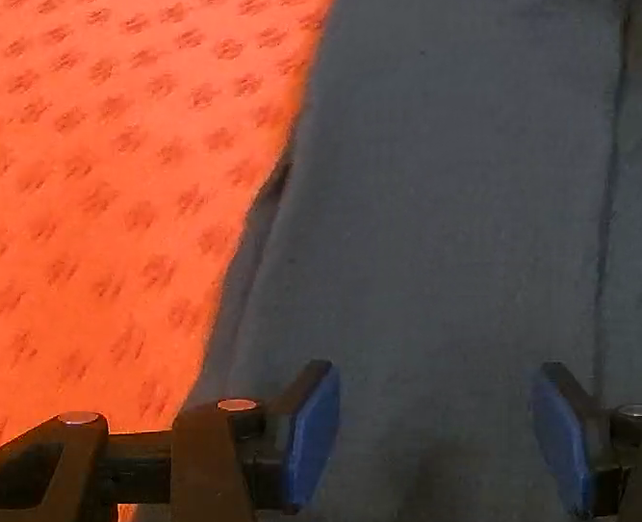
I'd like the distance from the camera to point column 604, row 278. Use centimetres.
Approximately 23 centimetres
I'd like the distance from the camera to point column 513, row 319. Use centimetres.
Approximately 21 centimetres
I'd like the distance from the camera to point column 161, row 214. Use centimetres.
Approximately 24 centimetres
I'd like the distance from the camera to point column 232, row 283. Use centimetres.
Approximately 22 centimetres
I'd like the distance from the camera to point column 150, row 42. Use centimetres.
Approximately 28 centimetres
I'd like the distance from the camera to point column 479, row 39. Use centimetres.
Approximately 27 centimetres
